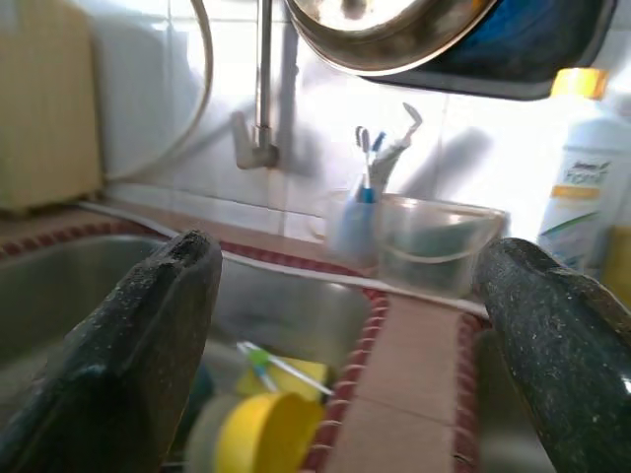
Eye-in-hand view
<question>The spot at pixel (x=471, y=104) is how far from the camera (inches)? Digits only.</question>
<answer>17.4</answer>
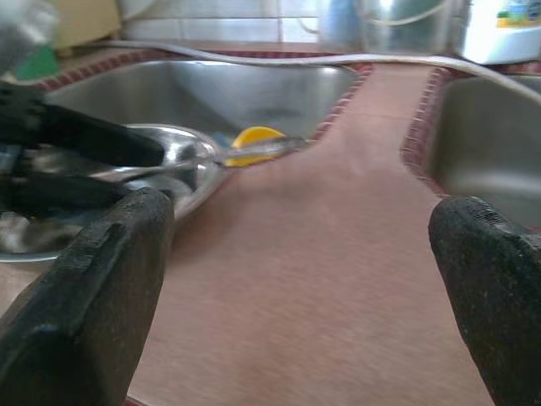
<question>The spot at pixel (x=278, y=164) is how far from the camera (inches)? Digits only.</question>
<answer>11.1</answer>
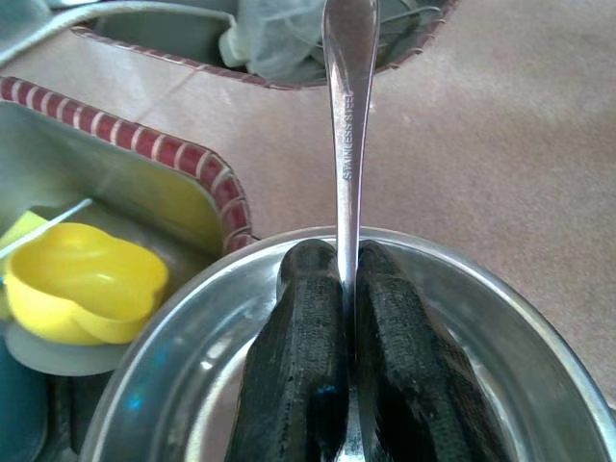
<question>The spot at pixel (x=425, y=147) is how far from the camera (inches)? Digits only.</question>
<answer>8.2</answer>
